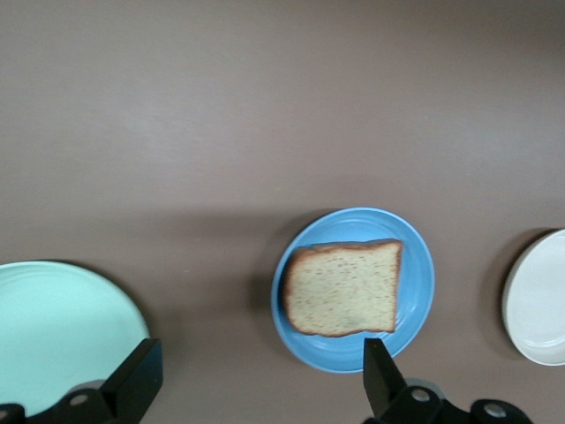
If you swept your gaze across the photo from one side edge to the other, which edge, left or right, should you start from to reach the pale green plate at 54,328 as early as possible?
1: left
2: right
1
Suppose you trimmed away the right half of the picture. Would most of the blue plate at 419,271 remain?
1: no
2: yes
1
